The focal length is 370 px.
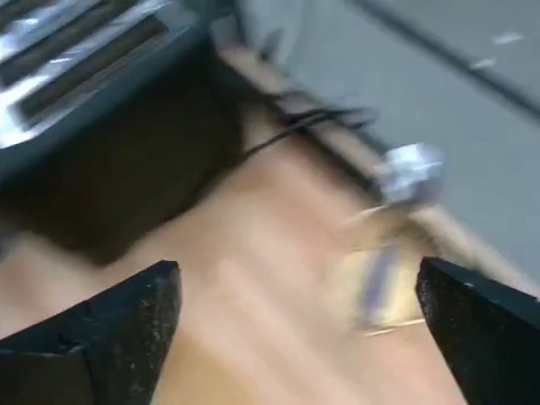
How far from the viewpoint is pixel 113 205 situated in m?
0.290

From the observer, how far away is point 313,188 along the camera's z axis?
1.226 feet

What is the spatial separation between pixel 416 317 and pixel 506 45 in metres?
1.352

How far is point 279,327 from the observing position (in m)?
0.322

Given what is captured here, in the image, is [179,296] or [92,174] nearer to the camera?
[179,296]

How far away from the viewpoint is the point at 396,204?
0.808ft

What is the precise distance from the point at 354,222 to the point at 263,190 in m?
0.096

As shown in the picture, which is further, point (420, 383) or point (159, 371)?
point (420, 383)

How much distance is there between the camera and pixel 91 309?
0.070 metres

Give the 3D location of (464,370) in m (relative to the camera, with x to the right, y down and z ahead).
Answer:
(0.046, 0.040, 0.086)

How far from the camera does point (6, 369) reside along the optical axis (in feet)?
0.141

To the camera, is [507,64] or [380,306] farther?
[507,64]

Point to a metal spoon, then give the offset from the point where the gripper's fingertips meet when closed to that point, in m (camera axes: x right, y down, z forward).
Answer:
(407, 174), offset (0.079, -0.037, 0.126)

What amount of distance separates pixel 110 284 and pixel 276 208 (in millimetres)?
175

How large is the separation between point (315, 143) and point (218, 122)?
0.394 ft

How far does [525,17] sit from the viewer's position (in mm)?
1303

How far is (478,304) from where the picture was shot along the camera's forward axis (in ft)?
0.263

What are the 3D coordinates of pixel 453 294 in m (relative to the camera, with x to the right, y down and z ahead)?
(0.045, 0.022, 0.089)
